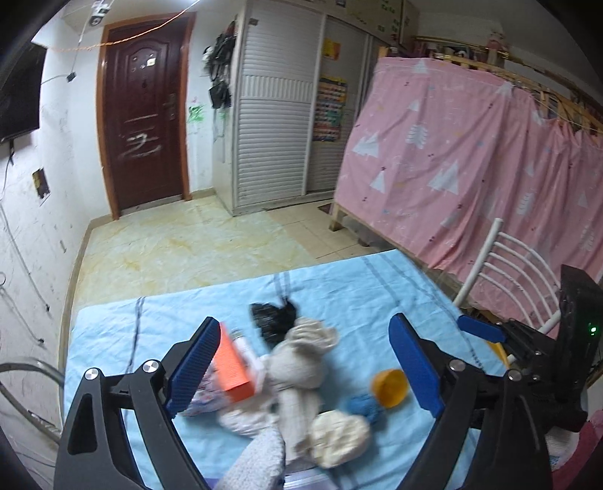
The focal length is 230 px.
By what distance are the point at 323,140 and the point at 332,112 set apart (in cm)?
31.0

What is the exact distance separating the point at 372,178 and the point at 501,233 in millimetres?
1131

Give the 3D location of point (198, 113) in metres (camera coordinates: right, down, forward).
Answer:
(-1.021, -1.404, 1.775)

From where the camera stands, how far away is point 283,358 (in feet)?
0.638

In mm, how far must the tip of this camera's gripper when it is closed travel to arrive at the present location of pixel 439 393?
87

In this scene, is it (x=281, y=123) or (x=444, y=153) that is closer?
(x=444, y=153)

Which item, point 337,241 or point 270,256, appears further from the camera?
point 337,241

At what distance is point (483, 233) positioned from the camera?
1.083 meters

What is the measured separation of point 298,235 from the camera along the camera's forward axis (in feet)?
6.224

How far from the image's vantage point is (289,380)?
18.1cm

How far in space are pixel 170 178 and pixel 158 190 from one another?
0.186 m

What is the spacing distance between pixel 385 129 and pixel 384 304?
148.4 centimetres

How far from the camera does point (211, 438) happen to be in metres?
0.156

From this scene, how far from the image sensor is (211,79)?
4.314 ft

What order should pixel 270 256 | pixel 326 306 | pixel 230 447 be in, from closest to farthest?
1. pixel 230 447
2. pixel 326 306
3. pixel 270 256

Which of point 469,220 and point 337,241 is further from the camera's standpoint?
point 337,241

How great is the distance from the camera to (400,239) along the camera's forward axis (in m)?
1.453

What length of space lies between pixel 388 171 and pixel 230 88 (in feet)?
4.383

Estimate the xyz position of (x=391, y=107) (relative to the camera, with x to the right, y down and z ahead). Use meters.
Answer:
(0.617, -1.047, 1.287)

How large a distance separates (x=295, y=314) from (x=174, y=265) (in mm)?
1481

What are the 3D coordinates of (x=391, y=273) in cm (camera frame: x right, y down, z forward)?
(15.6, 2.9, 38.8)

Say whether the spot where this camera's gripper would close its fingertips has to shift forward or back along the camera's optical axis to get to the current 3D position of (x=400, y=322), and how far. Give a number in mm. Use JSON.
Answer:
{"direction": "back", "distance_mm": 32}

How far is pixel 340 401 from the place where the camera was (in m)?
0.207

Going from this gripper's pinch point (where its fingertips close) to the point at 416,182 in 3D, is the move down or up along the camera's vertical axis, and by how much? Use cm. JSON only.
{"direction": "up", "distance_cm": 51.3}

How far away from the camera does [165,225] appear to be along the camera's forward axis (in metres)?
1.801

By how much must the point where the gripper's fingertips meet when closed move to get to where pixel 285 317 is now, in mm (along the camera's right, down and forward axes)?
(-18, 29, 109)

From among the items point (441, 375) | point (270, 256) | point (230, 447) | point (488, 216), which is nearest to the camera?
point (441, 375)
